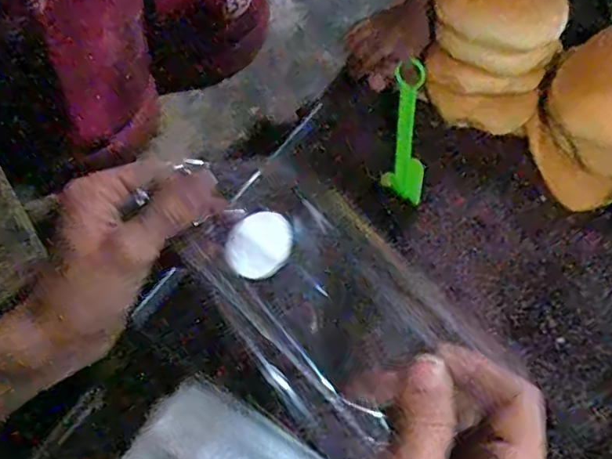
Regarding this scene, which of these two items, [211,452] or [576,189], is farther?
[576,189]

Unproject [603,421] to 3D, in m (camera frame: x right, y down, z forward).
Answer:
(0.277, 0.180, 0.556)

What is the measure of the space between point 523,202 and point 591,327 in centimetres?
14.8

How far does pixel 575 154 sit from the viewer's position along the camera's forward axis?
0.655m

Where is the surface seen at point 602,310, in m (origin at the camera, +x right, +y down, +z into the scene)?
(0.302, 0.084, 0.617)

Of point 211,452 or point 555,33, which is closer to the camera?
point 211,452

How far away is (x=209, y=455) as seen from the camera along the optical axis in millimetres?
472

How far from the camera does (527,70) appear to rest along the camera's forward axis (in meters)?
0.660

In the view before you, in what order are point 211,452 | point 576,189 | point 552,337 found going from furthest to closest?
point 576,189, point 552,337, point 211,452

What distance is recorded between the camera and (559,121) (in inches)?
25.89

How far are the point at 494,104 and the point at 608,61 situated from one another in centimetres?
11.1

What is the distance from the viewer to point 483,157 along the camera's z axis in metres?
0.670

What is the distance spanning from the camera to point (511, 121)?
67.1 cm

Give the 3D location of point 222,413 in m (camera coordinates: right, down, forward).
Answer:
(-0.073, 0.159, 0.493)

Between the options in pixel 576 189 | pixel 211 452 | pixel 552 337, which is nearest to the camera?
pixel 211 452

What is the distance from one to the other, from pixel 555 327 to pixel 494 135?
219 mm

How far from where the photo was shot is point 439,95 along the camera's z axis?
669 millimetres

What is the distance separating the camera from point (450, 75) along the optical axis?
66.5 cm

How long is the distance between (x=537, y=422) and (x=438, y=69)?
0.489 metres

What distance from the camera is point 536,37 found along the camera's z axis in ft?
2.145

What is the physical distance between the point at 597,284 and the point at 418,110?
0.870 feet

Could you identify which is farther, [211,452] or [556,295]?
[556,295]

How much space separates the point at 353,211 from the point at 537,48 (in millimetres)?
260
